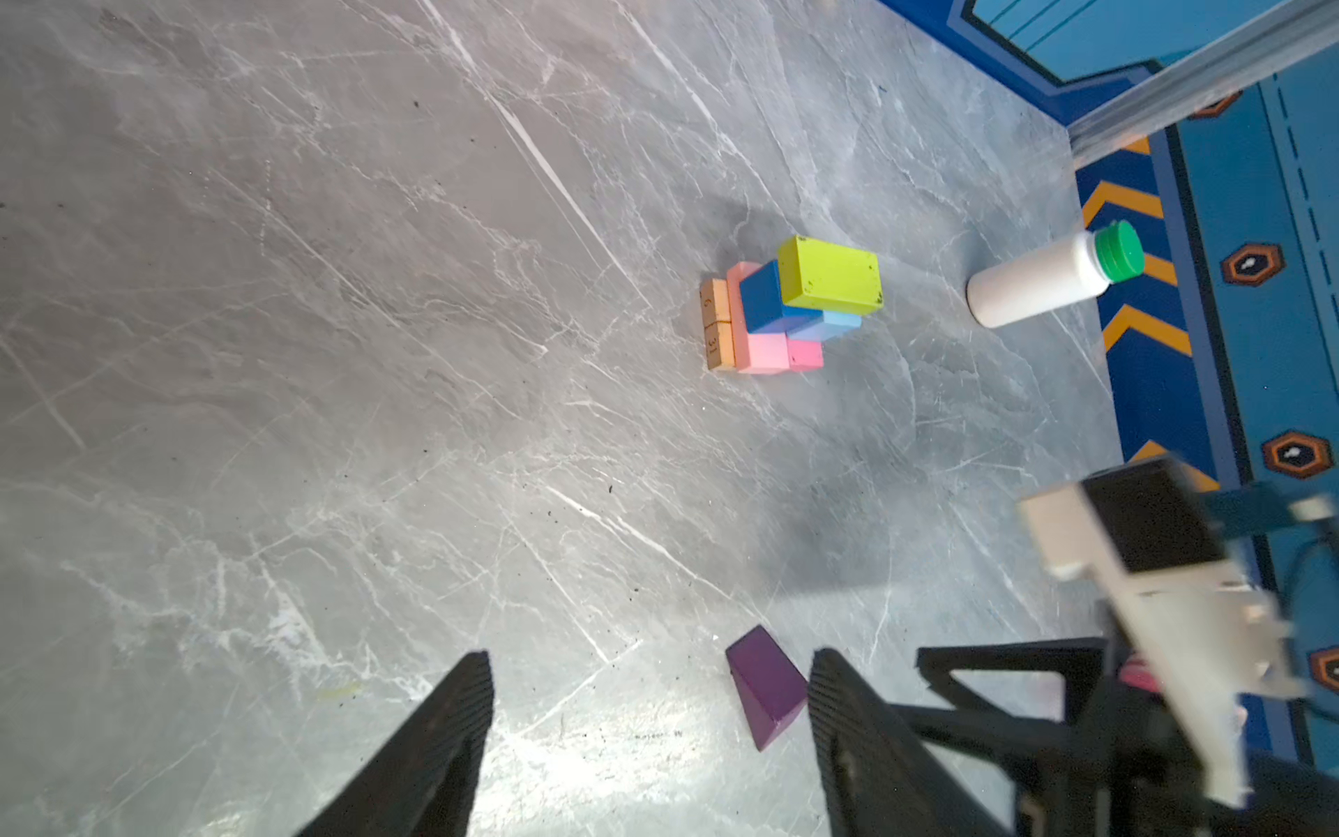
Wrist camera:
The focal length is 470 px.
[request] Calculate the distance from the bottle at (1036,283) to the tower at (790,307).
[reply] Just about 28.7 cm.
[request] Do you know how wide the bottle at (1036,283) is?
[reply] About 4.8 cm, judging by the image.
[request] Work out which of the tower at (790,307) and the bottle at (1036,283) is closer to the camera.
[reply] The nearer one is the tower.
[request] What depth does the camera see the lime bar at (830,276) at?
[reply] Its depth is about 24.1 cm.
